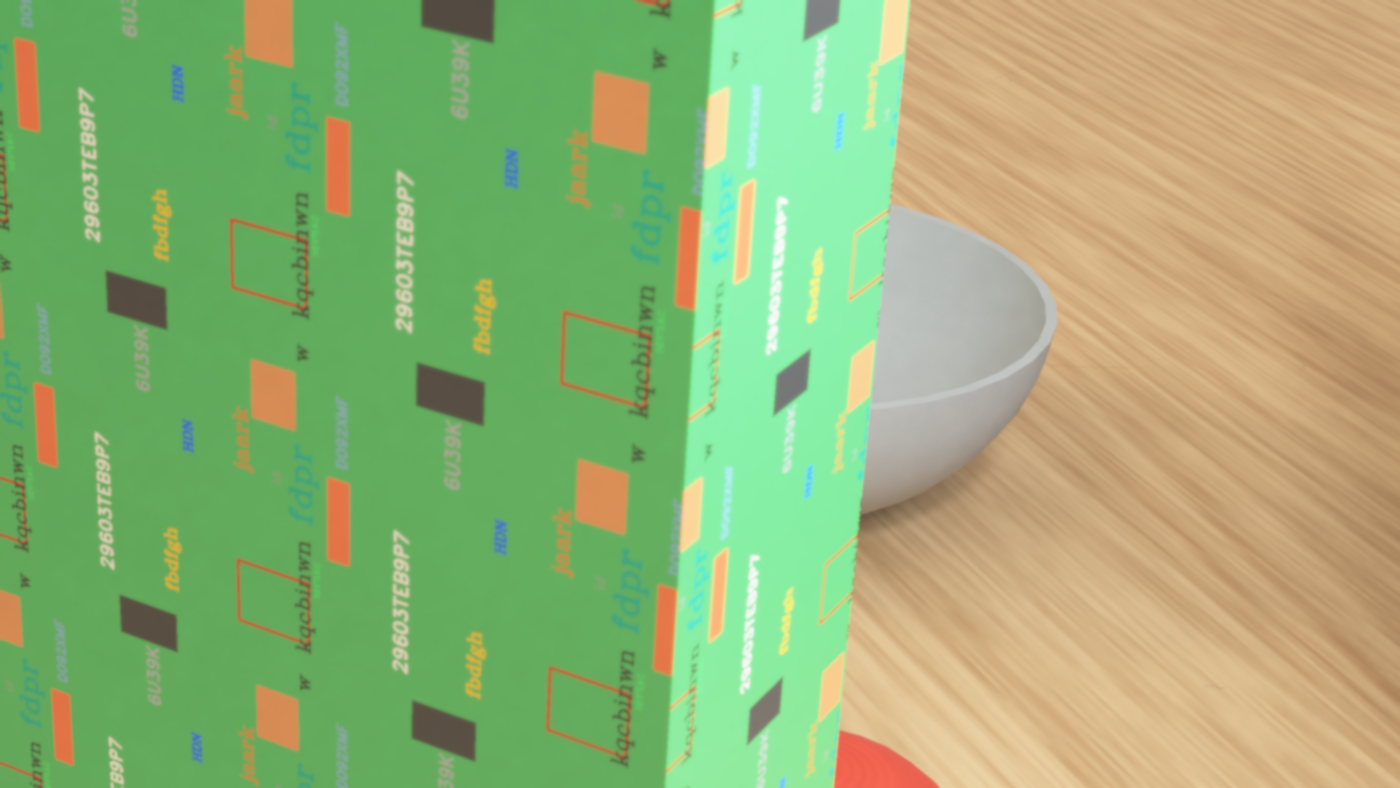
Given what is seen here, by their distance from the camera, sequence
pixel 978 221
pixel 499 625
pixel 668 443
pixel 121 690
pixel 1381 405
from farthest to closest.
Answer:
pixel 978 221, pixel 1381 405, pixel 121 690, pixel 499 625, pixel 668 443

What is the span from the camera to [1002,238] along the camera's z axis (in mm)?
890

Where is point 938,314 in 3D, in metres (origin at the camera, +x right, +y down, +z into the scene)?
(0.069, -0.023, 0.748)

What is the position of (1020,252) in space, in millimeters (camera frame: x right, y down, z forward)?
(109, -48, 879)

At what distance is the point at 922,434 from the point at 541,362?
0.334m

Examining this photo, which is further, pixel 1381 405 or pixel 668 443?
pixel 1381 405

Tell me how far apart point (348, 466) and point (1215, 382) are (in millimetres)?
495

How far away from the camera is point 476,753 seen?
34.8cm

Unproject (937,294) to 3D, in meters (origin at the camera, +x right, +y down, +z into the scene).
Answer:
(0.069, -0.029, 0.750)

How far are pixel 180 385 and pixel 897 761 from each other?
180mm

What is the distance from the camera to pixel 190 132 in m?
0.333

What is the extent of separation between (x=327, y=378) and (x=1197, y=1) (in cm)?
89.2

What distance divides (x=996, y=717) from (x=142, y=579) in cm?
29.0

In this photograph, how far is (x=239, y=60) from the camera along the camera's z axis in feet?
1.065

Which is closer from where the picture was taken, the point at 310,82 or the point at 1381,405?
the point at 310,82

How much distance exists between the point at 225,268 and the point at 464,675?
62 millimetres

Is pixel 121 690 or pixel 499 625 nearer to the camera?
pixel 499 625

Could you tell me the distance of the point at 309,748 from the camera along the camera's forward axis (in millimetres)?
363

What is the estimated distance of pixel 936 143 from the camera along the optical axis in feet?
3.194

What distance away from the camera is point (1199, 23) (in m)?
1.136

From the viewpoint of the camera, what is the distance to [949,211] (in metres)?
0.910

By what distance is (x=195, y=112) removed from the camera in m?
0.331

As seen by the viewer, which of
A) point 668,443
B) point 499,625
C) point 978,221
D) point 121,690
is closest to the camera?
point 668,443
